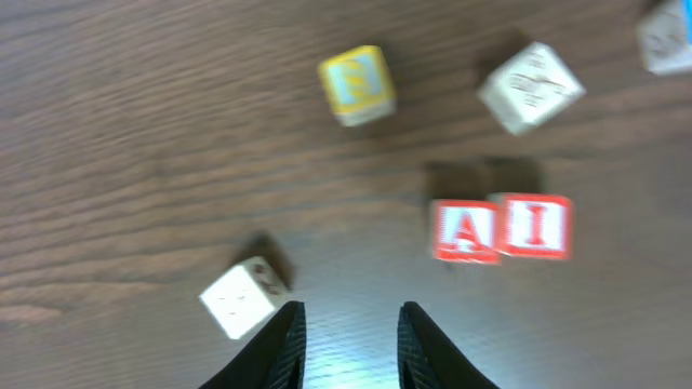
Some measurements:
The fingertips would come level with the white block at pixel 245,295 after a forward move of 73 millimeters.
The TCP must translate sideways to align with the white block at pixel 245,295, by 54 millimeters left.
